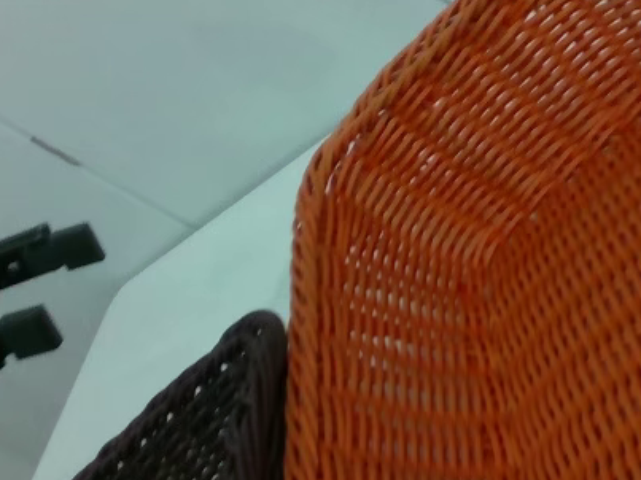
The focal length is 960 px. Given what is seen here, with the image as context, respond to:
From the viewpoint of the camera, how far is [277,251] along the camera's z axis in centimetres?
71.4

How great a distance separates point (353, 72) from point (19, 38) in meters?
0.24

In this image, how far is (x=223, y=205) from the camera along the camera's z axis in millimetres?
857

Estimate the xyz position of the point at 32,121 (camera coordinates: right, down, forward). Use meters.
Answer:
(-0.229, -0.095, 0.797)

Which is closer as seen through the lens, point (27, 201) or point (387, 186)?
point (387, 186)

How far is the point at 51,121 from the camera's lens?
0.79m

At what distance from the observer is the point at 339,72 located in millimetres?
679

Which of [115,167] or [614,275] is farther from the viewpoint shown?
[115,167]

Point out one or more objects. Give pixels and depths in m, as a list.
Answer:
- orange basket (560,315): 0.392 m

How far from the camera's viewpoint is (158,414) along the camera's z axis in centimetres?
45.6

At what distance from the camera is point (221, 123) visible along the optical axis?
755 mm

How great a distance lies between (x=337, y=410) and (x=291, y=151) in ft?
1.39

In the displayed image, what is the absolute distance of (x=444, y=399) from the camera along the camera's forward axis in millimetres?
396

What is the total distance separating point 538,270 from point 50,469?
2.064 feet

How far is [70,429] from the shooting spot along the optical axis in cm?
91.7

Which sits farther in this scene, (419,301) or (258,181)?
(258,181)

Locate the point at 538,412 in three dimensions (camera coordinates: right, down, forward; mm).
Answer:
(86, 69, 378)

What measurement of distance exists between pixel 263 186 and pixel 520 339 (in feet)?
1.43
